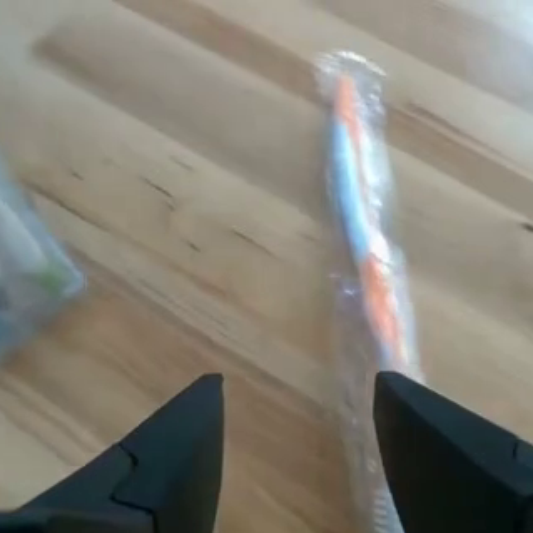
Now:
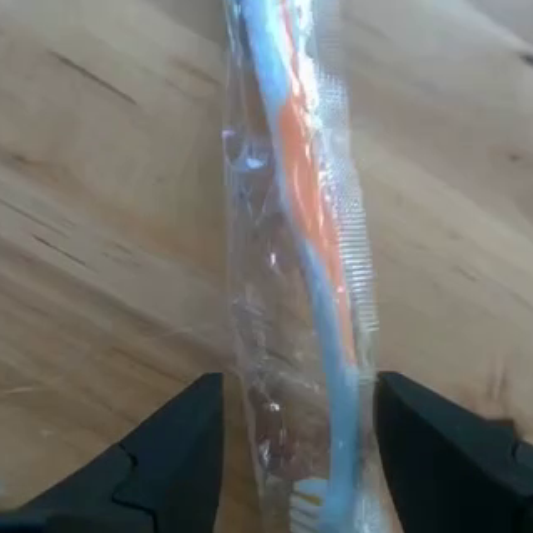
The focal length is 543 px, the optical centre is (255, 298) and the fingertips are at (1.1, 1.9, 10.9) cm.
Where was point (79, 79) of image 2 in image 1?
[247, 245]
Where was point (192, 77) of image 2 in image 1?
[312, 244]
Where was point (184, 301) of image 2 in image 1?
[305, 375]
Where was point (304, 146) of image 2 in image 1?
[379, 283]
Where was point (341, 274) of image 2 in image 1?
[403, 359]
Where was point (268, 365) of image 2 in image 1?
[357, 414]
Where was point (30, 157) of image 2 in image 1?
[219, 287]
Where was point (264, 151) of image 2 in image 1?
[355, 285]
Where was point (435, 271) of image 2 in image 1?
[466, 363]
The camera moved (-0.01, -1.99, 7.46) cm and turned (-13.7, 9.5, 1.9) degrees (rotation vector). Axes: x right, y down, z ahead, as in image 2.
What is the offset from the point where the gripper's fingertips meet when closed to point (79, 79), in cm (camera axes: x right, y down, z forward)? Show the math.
Same point in image 1: (247, 245)
Lens distortion: small
With the camera's turn undone = (247, 245) rotated by (13.7, -9.5, -1.9) degrees = (148, 108)
Shift in x = 148 - 79 = 69 px
Pixels from centre = 148 - 255 = -107 px
Depth = (focal length * move right - pixels from centre * move ahead) / shift = (543 * (-0.01) - (-107) * 7.46) / 69 = (-5.43 - (-798.22)) / 69 = 792.79 / 69 = 11.5 cm
Right of the camera = (x - centre x) * depth / focal length = (79 - 255) * 11.5 / 543 = -3.7 cm
Down from the camera = (y - centre y) * depth / focal length = (79 - 298) * 11.5 / 543 = -4.6 cm
From the fingertips = (right, down, depth) - fingertips = (-3.7, -4.6, 11.5) - (1.1, 1.9, 10.9) = (-4.8, -6.5, 0.6) cm
Would the fingertips close on that exact spot? no
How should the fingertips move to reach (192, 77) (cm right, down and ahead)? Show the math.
Same point in image 1: (312, 244)
Lens distortion: small
With the camera's turn undone = (312, 244) rotated by (13.7, -9.5, -1.9) degrees = (218, 107)
Shift in y = 107 - 77 = 30 px
Pixels from centre = 107 - 298 = -191 px
Depth = (focal length * move down - pixels from centre * move ahead) / shift = (543 * (-1.99) - (-191) * 7.46) / 30 = (-1080.57 - (-1424.86)) / 30 = 344.29 / 30 = 11.5 cm
Right of the camera = (x - centre x) * depth / focal length = (192 - 255) * 11.5 / 543 = -1.3 cm
Down from the camera = (y - centre y) * depth / focal length = (77 - 298) * 11.5 / 543 = -4.7 cm
From the fingertips = (right, down, depth) - fingertips = (-1.3, -4.7, 11.5) - (1.1, 1.9, 10.9) = (-2.4, -6.6, 0.6) cm
Would the fingertips close on that exact spot? no
